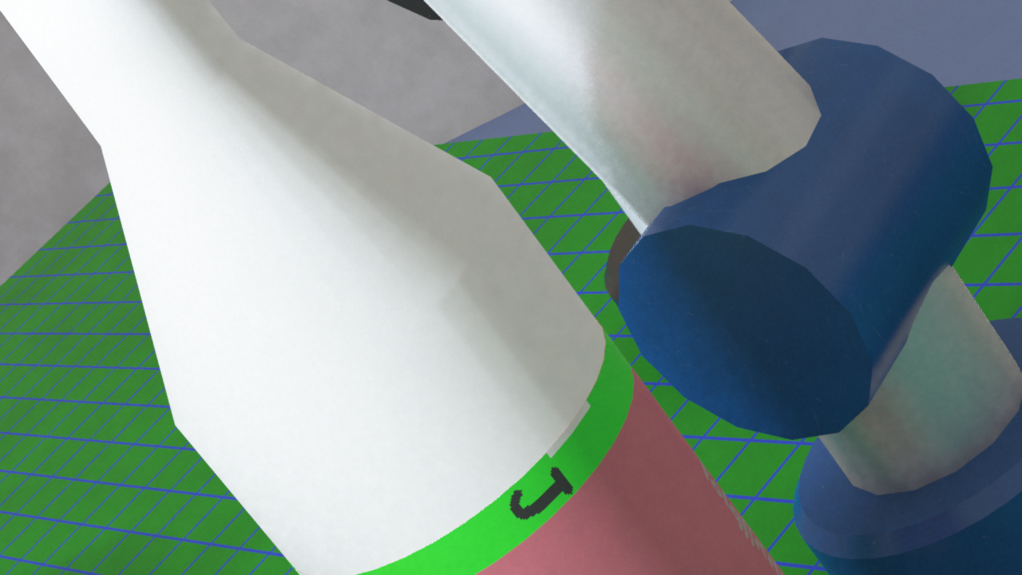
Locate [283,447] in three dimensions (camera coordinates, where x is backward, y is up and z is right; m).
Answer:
(-0.457, -0.029, -0.041)

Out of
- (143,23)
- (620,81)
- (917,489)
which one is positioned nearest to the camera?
(143,23)

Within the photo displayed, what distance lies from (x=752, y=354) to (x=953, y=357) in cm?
4.9

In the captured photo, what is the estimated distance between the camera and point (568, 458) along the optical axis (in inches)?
18.41

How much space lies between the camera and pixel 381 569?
1.536 feet

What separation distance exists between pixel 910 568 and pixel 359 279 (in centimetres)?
20.3

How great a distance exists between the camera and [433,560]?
18.31 inches

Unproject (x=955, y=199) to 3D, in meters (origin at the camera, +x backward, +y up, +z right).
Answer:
(-0.595, 0.021, 0.104)

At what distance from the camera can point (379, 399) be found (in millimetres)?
452

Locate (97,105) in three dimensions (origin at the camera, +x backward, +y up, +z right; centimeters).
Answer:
(-45.3, 3.2, -7.3)

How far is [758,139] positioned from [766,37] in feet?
7.811

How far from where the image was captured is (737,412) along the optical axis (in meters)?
0.604

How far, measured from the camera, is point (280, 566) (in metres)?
0.878

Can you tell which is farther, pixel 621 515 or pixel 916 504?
pixel 916 504

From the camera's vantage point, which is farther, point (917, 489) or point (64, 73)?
point (917, 489)

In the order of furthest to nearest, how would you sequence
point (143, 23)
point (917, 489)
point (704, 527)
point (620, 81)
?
point (917, 489)
point (620, 81)
point (704, 527)
point (143, 23)

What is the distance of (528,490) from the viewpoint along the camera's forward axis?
0.464 m

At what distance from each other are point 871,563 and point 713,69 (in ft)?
0.410

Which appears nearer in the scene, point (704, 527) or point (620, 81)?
point (704, 527)

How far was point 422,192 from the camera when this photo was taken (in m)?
0.462

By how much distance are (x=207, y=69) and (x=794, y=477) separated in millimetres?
312

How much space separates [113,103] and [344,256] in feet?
0.161

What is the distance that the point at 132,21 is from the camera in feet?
1.463
